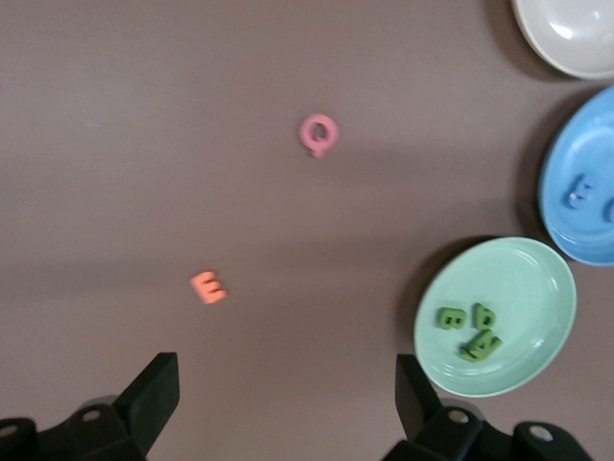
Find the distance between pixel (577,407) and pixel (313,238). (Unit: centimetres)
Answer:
45.4 centimetres
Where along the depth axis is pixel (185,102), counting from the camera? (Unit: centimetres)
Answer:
32.9 centimetres
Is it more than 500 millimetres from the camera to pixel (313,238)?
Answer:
nope
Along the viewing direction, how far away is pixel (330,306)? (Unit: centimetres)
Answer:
40.7 centimetres
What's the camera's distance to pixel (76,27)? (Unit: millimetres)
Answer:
301 millimetres
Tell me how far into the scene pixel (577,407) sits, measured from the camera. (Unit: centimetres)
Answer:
51.1 centimetres
